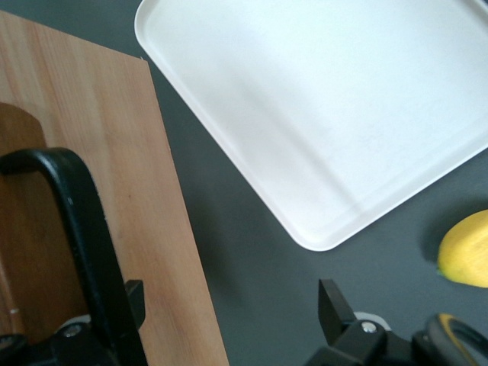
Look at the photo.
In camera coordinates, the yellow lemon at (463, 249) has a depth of 25.3 centimeters.
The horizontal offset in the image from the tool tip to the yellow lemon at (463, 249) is 19.7 centimeters to the right.
